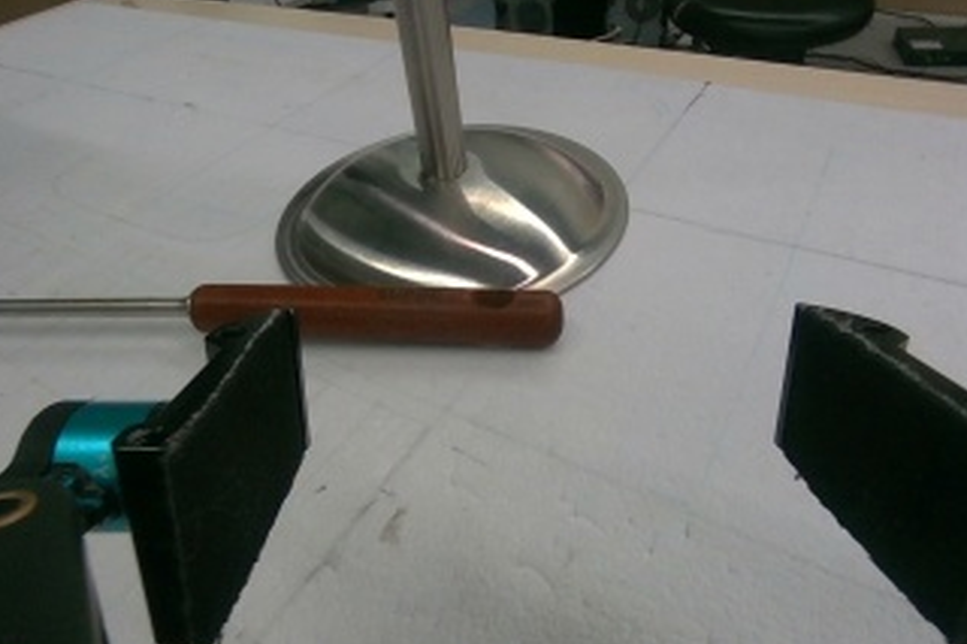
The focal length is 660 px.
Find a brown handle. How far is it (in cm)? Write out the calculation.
Position in the image: (439, 315)
Endpoints: (191, 308), (559, 319)
Apparent size = √((559 - 191)² + (319 - 308)²) = 368 px
True size ≈ 12.1 cm
Depth = focal length · true size / apparent size = 660 · 12.1 / 368 = 21.7 cm
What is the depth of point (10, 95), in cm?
44.4
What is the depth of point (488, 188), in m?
0.264
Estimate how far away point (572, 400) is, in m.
0.194
